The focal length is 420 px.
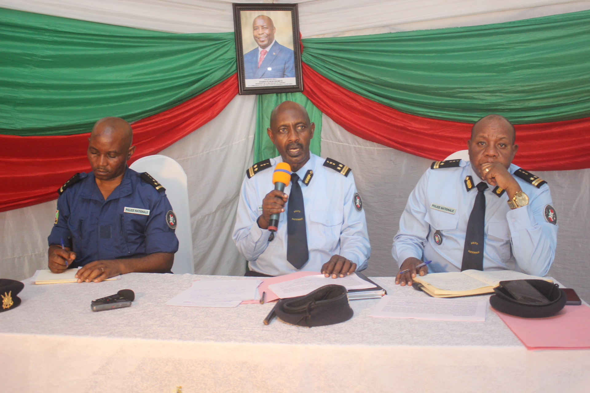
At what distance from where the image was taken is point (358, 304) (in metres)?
1.50

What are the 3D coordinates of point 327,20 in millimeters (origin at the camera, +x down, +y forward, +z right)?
(-1328, 3201, 247)

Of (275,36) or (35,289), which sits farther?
(275,36)

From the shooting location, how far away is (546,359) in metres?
1.11

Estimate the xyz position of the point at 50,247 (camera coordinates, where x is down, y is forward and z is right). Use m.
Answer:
(0.26, 2.19, -1.26)

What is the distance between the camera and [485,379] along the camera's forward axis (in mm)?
1122

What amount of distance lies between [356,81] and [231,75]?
95 centimetres

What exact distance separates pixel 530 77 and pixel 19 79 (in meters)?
3.24

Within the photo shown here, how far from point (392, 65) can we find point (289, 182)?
1.40 metres

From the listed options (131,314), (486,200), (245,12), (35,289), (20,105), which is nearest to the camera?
(131,314)

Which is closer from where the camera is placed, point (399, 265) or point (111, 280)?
point (111, 280)

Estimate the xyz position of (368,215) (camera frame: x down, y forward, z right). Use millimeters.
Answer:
(155, 3369, 584)

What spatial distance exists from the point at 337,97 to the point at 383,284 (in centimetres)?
185

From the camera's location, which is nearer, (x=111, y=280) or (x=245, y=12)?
(x=111, y=280)

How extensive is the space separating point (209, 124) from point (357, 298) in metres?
2.16

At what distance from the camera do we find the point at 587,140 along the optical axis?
2.64m

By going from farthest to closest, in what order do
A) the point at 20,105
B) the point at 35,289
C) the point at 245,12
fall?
1. the point at 245,12
2. the point at 20,105
3. the point at 35,289

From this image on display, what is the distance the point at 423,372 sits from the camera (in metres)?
1.14

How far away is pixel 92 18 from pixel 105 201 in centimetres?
135

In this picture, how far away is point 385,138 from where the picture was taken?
3.13 meters

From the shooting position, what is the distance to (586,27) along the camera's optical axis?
2619 mm

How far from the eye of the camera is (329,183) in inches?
100

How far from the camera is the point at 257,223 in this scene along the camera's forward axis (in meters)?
2.26
